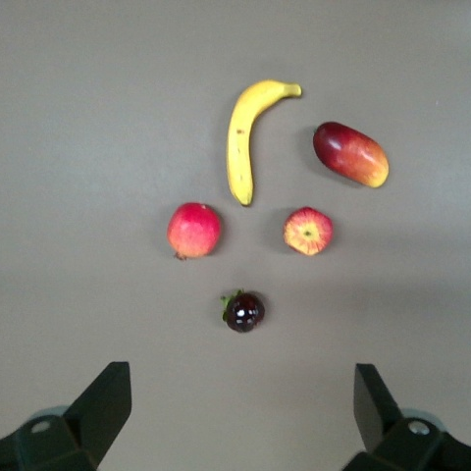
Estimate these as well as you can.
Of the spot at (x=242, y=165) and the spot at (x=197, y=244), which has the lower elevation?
the spot at (x=242, y=165)
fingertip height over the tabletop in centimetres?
43.5 cm
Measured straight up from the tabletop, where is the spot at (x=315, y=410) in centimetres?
0.0 cm
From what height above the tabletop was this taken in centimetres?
59.1 cm
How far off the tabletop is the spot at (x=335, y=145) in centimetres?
5.4 cm
